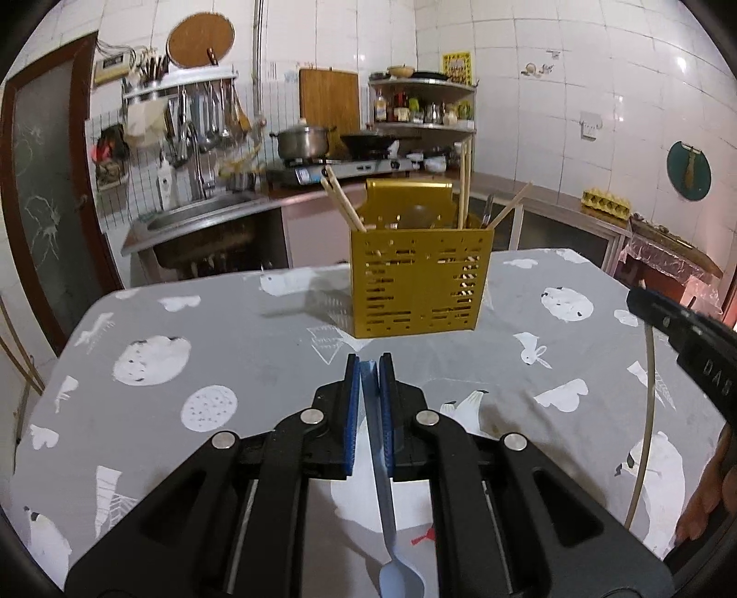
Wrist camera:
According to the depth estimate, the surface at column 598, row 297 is 15 inches from the camera.
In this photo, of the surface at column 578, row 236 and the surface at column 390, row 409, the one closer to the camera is the surface at column 390, row 409.
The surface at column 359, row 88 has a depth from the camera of 61 inches.
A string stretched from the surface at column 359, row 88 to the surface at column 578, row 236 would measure 63 inches.
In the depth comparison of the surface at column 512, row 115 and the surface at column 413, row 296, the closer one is the surface at column 413, row 296.
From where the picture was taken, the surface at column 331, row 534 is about 6 inches away.
